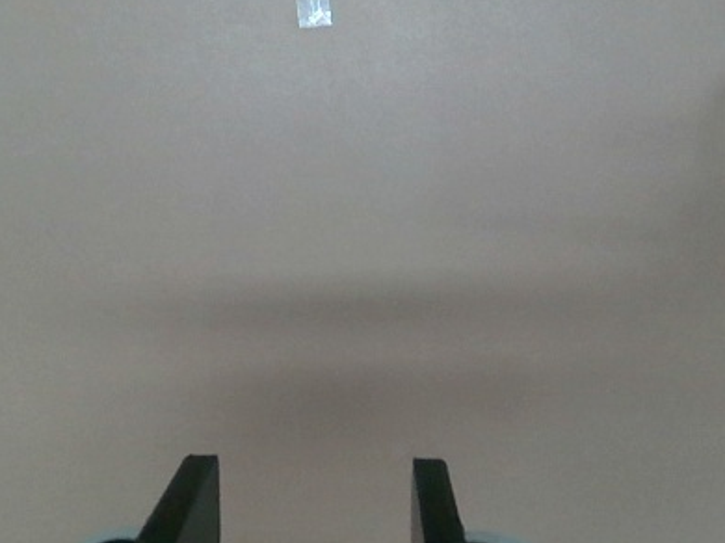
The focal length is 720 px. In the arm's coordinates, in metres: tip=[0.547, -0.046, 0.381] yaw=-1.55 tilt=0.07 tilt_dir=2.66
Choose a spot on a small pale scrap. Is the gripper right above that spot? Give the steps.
Small pale scrap: pixel (313, 10)
Spot straight below the gripper: (362, 229)
Offset right in the image ≈ -0.034 m
Offset up in the image ≈ 0.164 m
Image right, in the arm's axes = (cos(yaw), sin(yaw)) = (cos(-1.55), sin(-1.55)) = (0.021, -1.000)
Image up, in the arm's axes = (-sin(yaw), cos(yaw)) = (1.000, 0.021)
Move = offset right × image right + offset up × image up = -0.034 × (0.021, -1.000) + 0.164 × (1.000, 0.021) = (0.163, 0.037) m
New position = tip + move = (0.547, -0.046) + (0.163, 0.037) = (0.710, -0.009) m
Distance to move = √(0.163² + 0.037²) = 0.167 m
Lined up (within 0.02 m)? 0.167 ≥ 0.02, so no
